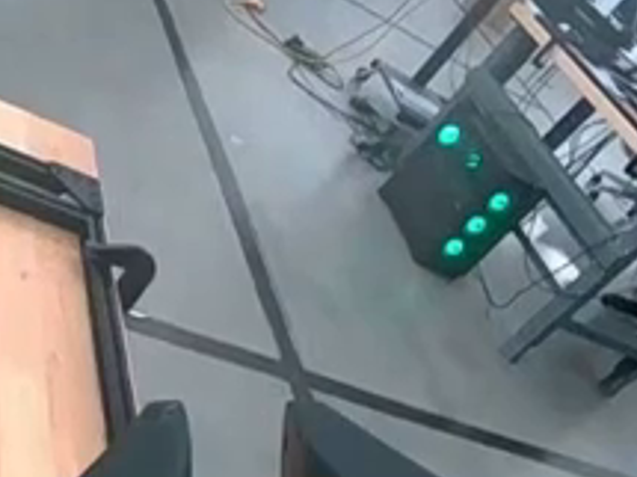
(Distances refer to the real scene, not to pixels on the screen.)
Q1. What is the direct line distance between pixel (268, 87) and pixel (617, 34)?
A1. 1.43 meters

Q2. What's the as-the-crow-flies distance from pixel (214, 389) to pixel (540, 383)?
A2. 1.79 meters

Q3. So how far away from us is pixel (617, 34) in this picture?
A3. 4.07 meters

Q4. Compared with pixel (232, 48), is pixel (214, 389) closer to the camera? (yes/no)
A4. yes

